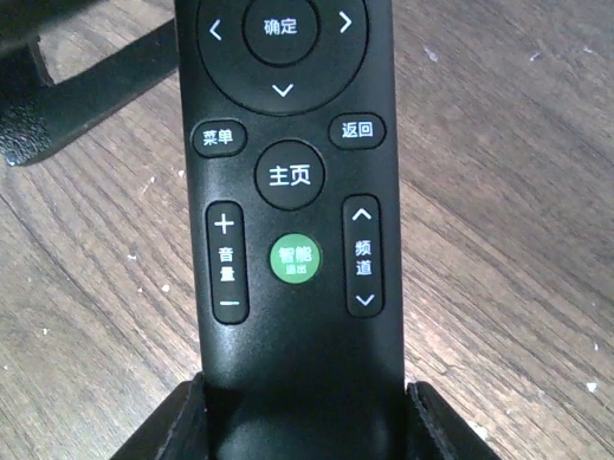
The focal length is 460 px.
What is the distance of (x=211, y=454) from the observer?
64 mm

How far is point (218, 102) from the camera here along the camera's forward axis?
3.11 inches

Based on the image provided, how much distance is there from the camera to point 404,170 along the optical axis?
0.744ft

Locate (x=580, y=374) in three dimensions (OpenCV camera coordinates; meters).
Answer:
(0.120, 0.063, 0.195)

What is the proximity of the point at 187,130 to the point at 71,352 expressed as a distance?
8.29 inches

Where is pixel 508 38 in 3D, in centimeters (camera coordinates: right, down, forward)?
(10.0, -9.5, 22.8)

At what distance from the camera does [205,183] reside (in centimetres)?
8.0

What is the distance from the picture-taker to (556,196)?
21.0 cm

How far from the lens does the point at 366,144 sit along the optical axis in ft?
0.26

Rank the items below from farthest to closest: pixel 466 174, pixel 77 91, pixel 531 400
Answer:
1. pixel 466 174
2. pixel 531 400
3. pixel 77 91

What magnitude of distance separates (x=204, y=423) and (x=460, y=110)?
0.650 feet

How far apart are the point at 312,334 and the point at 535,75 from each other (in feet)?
0.67

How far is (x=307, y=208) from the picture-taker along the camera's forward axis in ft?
0.26

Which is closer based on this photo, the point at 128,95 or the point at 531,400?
the point at 128,95

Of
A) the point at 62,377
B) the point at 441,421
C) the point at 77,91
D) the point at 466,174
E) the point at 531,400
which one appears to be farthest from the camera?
the point at 62,377

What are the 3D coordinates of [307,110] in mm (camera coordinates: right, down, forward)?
(0, -20, 78)

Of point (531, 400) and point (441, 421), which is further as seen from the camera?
point (531, 400)

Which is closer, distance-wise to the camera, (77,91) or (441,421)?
(441,421)

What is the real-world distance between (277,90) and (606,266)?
0.622ft

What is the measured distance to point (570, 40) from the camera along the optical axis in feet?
0.73

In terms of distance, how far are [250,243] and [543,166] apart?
0.18 meters

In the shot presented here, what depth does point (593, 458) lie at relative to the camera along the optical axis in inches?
7.41

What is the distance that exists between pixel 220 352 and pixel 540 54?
22.0 cm
